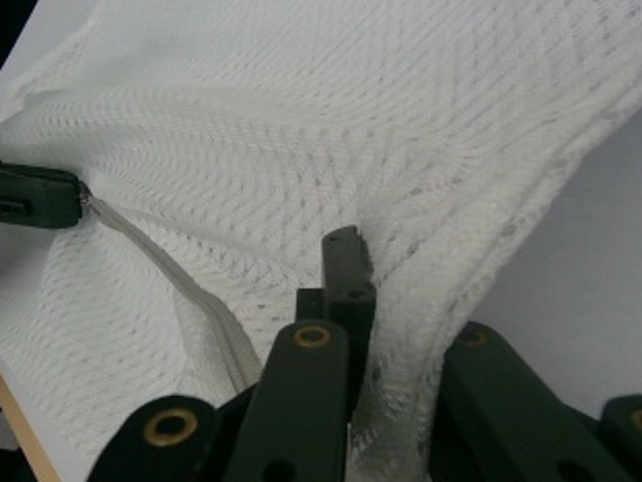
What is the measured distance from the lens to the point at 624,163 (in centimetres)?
11.2

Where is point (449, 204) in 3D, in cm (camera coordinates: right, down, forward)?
(2.7, -0.8, 9.4)

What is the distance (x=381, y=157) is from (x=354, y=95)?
0.041 m

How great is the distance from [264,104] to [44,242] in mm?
158

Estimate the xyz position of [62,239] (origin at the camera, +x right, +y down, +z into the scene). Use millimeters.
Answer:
(-139, -1, 240)

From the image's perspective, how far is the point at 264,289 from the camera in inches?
6.21

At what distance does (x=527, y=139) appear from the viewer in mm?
92

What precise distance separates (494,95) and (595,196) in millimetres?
37

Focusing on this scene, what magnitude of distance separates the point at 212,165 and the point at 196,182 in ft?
0.034

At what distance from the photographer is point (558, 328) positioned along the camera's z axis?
10.8 cm

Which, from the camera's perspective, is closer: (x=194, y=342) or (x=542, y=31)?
(x=542, y=31)

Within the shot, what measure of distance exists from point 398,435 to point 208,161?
0.479 ft

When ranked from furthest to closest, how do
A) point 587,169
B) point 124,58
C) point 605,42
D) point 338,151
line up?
point 124,58, point 338,151, point 587,169, point 605,42

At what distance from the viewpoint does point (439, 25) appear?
0.146 metres

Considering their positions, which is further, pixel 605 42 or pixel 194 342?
pixel 194 342

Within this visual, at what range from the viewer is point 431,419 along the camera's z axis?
2.75 inches

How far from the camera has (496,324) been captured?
11.7 cm

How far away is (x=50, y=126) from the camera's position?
0.246m

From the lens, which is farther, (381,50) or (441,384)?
(381,50)

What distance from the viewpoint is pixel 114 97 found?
0.745ft

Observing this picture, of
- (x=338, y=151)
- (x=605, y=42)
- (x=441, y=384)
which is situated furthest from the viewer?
(x=338, y=151)

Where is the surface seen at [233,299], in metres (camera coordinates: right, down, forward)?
(-0.032, 0.021, 0.163)

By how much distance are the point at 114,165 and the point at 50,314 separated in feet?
0.266
